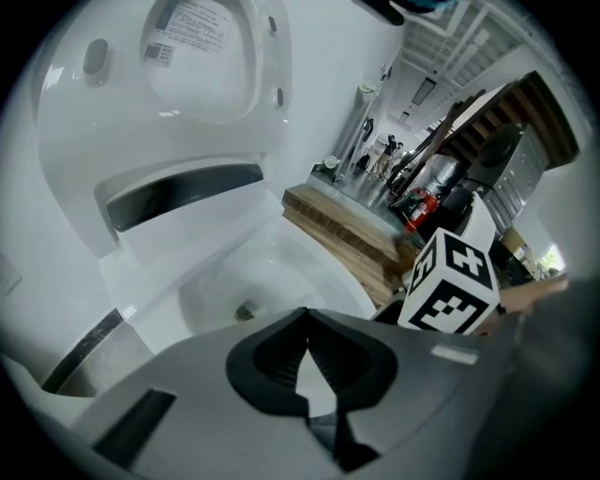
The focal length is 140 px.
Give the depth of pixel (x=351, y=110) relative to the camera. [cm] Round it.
Pixel (x=351, y=110) has a depth from the camera of 108 cm.

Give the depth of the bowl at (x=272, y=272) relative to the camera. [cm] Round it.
The bowl at (x=272, y=272) has a depth from the camera of 42 cm.

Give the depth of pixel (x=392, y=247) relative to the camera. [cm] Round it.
Pixel (x=392, y=247) has a depth from the camera of 105 cm.

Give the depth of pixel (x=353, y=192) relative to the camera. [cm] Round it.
Pixel (x=353, y=192) has a depth from the camera of 141 cm.

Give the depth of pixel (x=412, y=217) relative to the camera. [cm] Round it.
Pixel (x=412, y=217) has a depth from the camera of 125 cm.

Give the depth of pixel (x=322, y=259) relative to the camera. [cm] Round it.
Pixel (x=322, y=259) has a depth from the camera of 35 cm.

